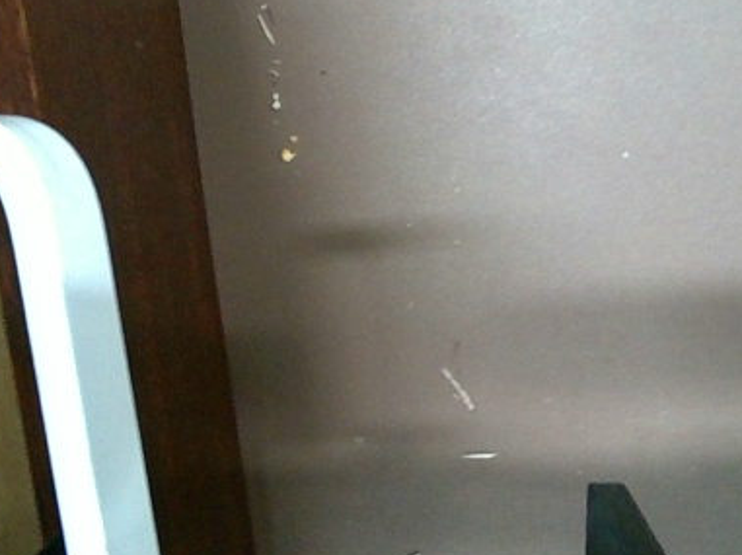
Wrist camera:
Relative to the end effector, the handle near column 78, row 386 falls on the left.
